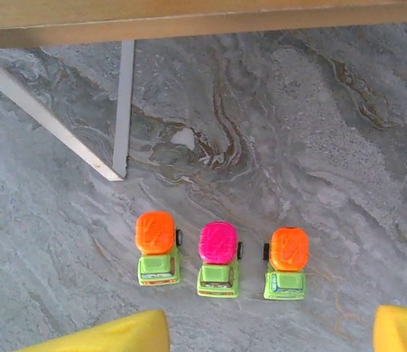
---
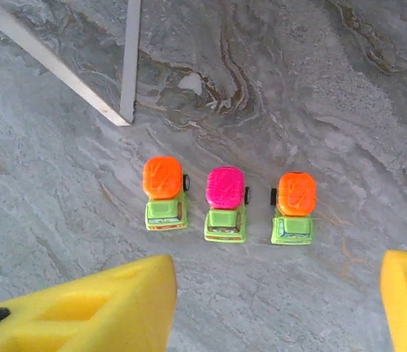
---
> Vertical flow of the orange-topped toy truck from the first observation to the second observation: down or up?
Up.
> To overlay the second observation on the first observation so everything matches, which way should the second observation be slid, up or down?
Down.
